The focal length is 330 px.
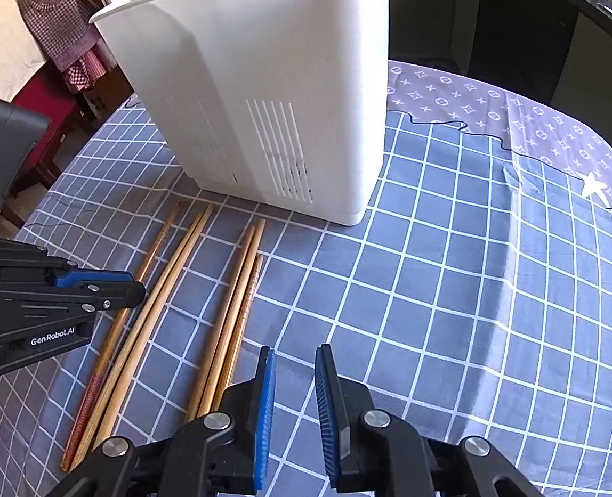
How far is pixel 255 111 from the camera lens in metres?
0.146

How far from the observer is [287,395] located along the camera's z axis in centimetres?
16.4

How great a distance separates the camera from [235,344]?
0.586 feet

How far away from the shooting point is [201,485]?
51 mm

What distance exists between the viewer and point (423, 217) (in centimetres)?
20.8

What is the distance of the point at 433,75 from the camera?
292 millimetres

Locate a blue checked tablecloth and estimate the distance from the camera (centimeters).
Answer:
(479, 268), 18.4 centimeters

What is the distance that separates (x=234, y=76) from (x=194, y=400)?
6.66 inches

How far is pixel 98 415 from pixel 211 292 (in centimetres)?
11.7

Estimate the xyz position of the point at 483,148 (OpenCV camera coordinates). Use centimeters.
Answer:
(14.5, -8.4, 23.3)

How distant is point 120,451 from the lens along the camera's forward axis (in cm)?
5.6

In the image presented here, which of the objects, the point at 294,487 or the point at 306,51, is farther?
the point at 294,487

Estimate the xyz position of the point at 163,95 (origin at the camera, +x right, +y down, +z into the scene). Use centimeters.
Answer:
(-7.6, -8.6, 15.5)

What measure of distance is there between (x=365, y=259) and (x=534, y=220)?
0.133 meters

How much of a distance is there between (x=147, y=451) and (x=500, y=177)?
265 millimetres

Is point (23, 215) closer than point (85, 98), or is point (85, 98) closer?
point (85, 98)

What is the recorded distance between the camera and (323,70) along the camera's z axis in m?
0.111

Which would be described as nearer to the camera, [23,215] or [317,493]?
[317,493]
